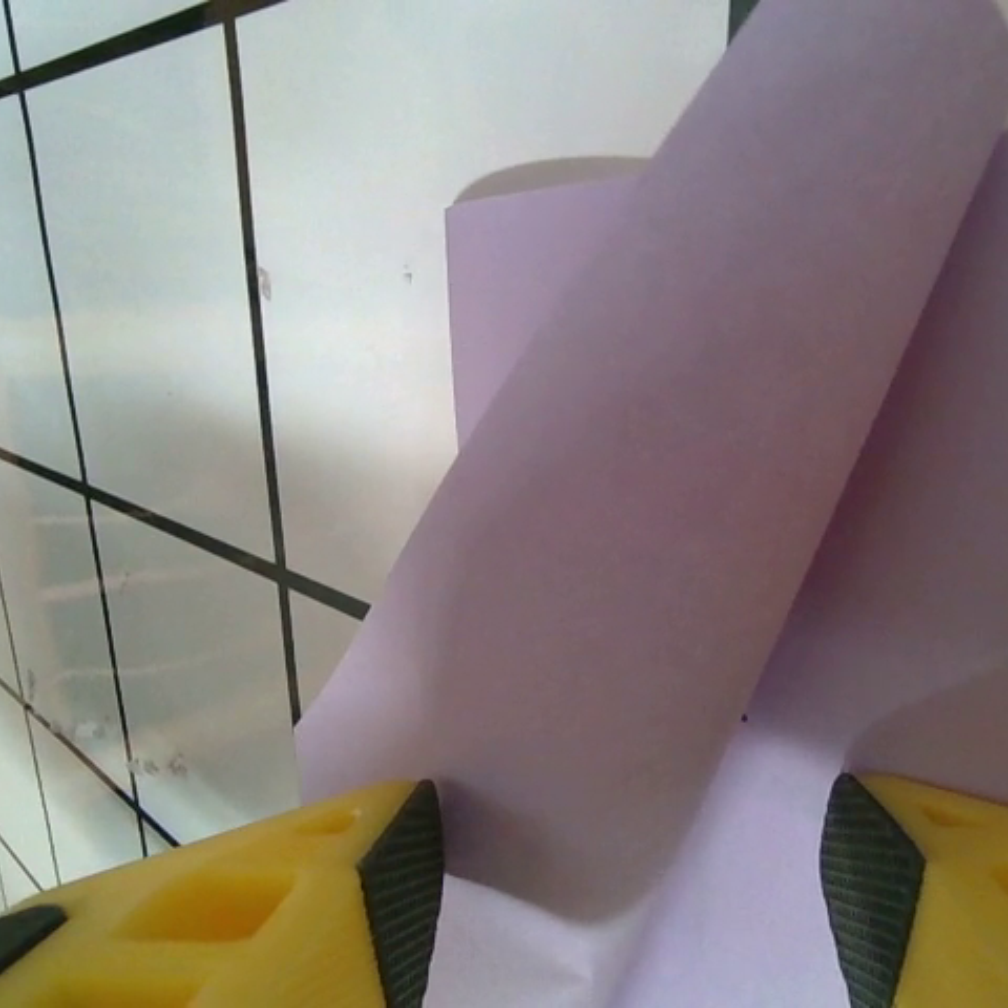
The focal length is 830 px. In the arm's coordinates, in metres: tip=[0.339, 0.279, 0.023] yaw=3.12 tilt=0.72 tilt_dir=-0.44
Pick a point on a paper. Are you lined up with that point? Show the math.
Paper: at (563, 645)
Where the gripper would land if lowered vertically: (710, 769)
Offset right in the image ≈ -0.016 m
Offset up in the image ≈ 0.016 m
Image right, in the arm's axes = (cos(yaw), sin(yaw)) = (cos(3.12), sin(3.12)) = (-1.000, 0.022)
Image up, in the arm's axes = (-sin(yaw), cos(yaw)) = (-0.022, -1.000)
Move = offset right × image right + offset up × image up = -0.016 × (-1.000, 0.022) + 0.016 × (-0.022, -1.000) = (0.016, -0.016) m
Target = tip + move = (0.339, 0.279) + (0.016, -0.016) = (0.355, 0.263) m
Distance to move = √(0.016² + (-0.016)²) = 0.023 m
Lined up (within 0.02 m)? 0.023 ≥ 0.02, so no
